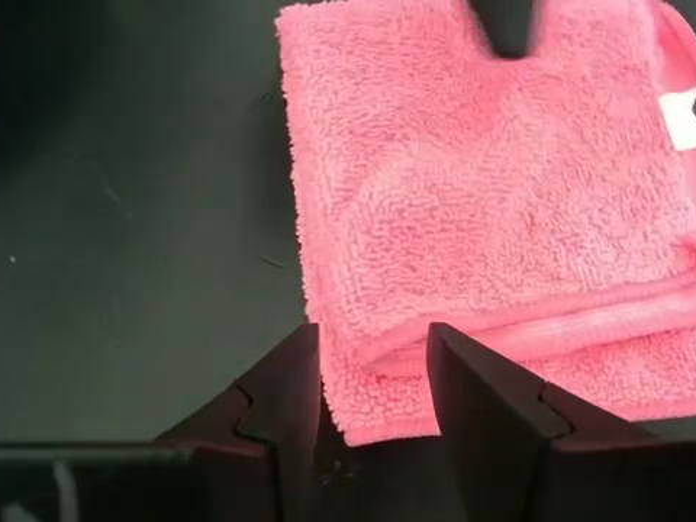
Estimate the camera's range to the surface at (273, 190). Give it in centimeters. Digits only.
17.8
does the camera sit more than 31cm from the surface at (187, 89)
no
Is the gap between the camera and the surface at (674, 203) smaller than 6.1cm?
no
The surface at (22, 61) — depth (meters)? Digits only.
0.189
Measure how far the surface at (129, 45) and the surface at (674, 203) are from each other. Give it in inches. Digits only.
8.5
